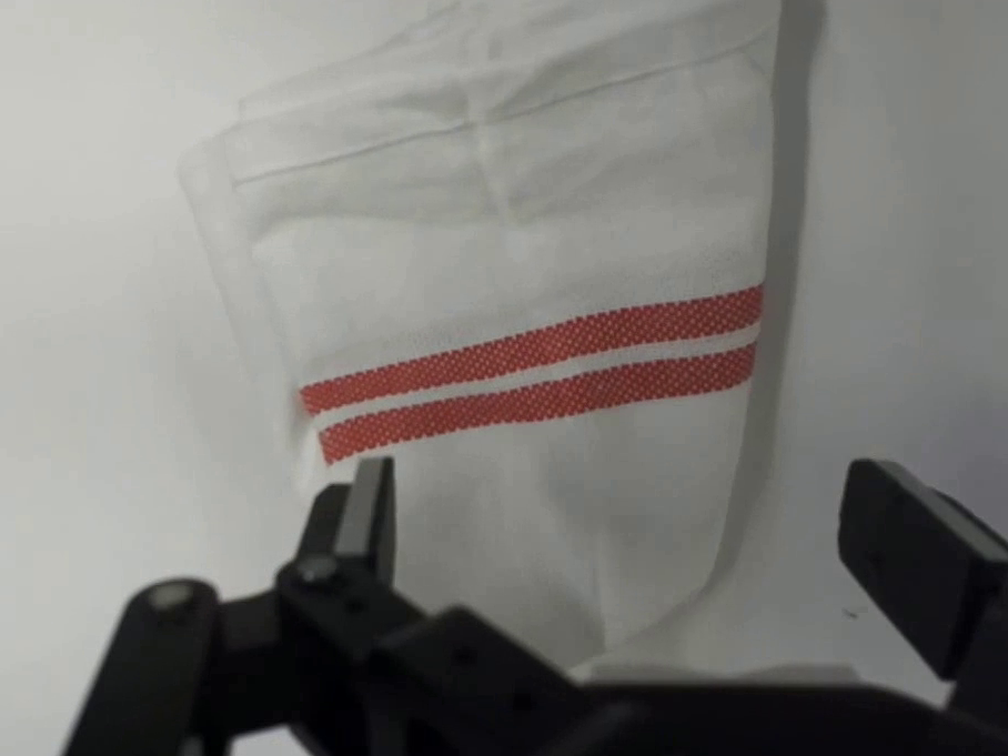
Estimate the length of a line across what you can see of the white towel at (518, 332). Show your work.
Actual size ≈ 14.0 cm
Endpoints: (235, 332), (756, 332)
Size in pixels = 756 - 235 = 521 px
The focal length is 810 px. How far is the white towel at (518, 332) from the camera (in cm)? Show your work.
Depth = focal length · actual size / size in pixels = 810 · 14.0 / 521 = 21.8 cm
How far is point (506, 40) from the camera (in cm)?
19.3
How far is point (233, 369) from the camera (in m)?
0.249
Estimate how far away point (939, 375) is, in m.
0.211
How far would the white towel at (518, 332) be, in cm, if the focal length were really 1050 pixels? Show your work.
Depth = focal length · actual size / size in pixels = 1050 · 14.0 / 521 = 28.2 cm
